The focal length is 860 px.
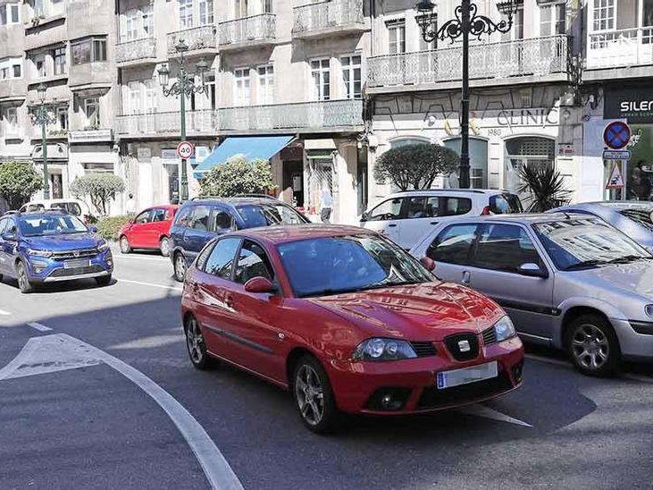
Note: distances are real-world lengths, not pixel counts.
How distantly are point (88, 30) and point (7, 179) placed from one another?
926 cm

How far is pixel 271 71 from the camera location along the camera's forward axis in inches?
1391

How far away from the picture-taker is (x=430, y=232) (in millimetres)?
10649

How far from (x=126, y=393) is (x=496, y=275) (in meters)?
4.08

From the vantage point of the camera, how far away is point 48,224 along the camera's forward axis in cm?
1745

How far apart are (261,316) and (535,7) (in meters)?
21.3

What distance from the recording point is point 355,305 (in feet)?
22.2

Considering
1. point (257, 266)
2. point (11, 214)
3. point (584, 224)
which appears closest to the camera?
point (257, 266)

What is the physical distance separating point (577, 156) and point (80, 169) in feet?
99.1

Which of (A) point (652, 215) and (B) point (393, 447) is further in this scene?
(A) point (652, 215)

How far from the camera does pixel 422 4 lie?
19487mm

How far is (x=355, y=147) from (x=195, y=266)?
23775 mm

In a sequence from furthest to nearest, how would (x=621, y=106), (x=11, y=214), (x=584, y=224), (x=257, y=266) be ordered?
(x=621, y=106), (x=11, y=214), (x=584, y=224), (x=257, y=266)

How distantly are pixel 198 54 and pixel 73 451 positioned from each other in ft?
109

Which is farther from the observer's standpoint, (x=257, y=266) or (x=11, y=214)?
(x=11, y=214)

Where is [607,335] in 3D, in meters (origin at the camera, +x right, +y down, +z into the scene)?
(2.59, 0.84, 8.18)

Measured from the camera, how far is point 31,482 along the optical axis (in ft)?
18.9

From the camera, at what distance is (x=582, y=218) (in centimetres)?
986

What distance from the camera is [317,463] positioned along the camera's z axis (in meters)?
6.09

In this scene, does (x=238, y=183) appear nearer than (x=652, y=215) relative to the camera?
No

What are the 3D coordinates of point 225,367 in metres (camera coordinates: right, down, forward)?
(-1.07, 1.30, 9.09)

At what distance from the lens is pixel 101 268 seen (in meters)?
16.1

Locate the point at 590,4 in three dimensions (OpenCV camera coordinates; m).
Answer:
(7.32, -6.68, 24.60)
